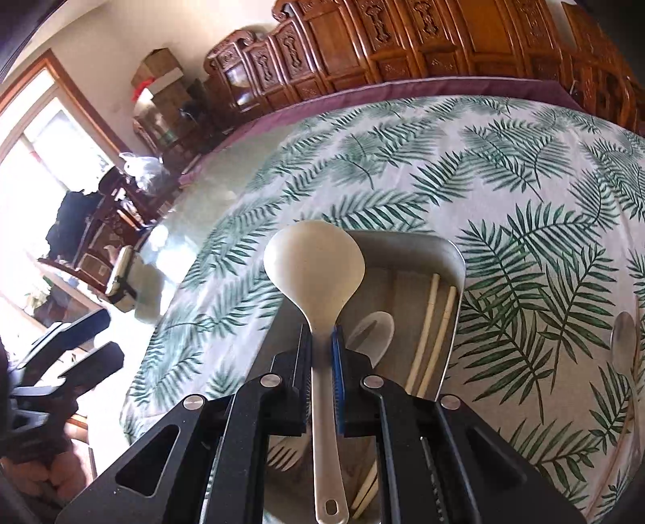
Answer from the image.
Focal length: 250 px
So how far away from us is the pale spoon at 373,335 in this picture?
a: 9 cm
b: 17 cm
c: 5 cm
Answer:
b
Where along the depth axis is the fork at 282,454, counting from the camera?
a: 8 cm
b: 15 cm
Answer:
b
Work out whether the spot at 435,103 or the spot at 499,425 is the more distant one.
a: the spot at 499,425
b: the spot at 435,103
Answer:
b
